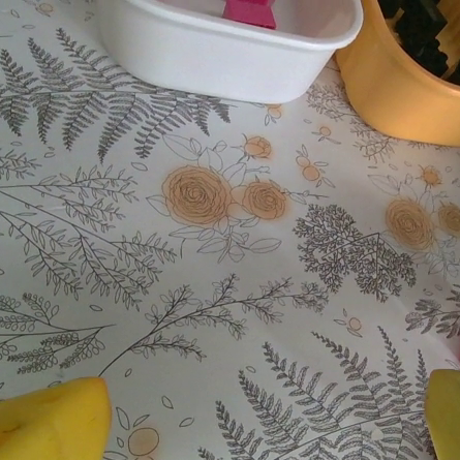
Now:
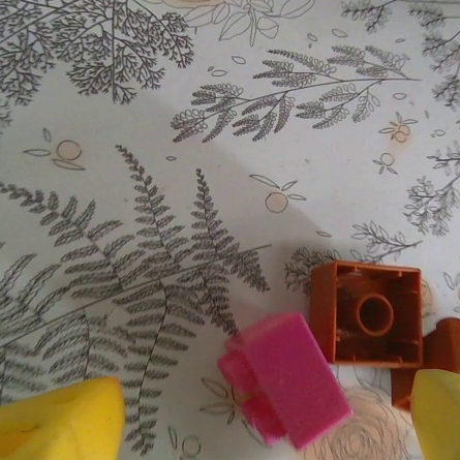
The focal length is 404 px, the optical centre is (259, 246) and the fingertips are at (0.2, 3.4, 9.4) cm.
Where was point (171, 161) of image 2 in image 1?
[405, 342]
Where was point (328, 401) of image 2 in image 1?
out of view
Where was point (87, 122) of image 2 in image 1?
[364, 309]
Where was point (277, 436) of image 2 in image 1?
out of view
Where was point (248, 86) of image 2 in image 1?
[443, 304]
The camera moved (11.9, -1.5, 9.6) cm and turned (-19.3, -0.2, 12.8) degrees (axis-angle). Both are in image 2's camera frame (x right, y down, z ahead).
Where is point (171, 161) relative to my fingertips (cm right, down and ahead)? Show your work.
In image 1: (405, 342)
Lens distortion: small
Corrected for the turn = (405, 342) rotated by (19.3, 0.2, -12.8) degrees = (408, 171)
Shift in x = 408 - 171 = 237 px
Pixels from centre = 408 - 259 = 149 px
Depth = (focal length · move right - pixels from centre · move ahead) / shift = (404 · 11.9 - 149 · 9.6) / 237 = (4807.6 - 1430.4) / 237 = 3377.2 / 237 = 14.2 cm
Right of the camera = (x - centre x) · depth / focal length = (171 - 259) · 14.2 / 404 = -3.1 cm
Down from the camera = (y - centre y) · depth / focal length = (161 - 246) · 14.2 / 404 = -3.0 cm
From the fingertips = (right, down, depth) - fingertips = (-3.1, -3.0, 14.2) - (0.2, 3.4, 9.4) = (-3.3, -6.4, 4.8) cm
Between the fingers? no
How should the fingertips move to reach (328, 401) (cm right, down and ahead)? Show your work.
In image 1: out of view, so can't triangulate
Depth by eye ≈ 10.8 cm
Right of the camera = (x - centre x) · depth / focal length = (328 - 259) · 10.8 / 404 = 1.8 cm
Down from the camera = (y - centre y) · depth / focal length = (401 - 246) · 10.8 / 404 = 4.1 cm
From the fingertips = (right, down, depth) - fingertips = (1.8, 4.1, 10.8) - (0.2, 3.4, 9.4) = (1.6, 0.7, 1.4) cm
Between the fingers? maybe
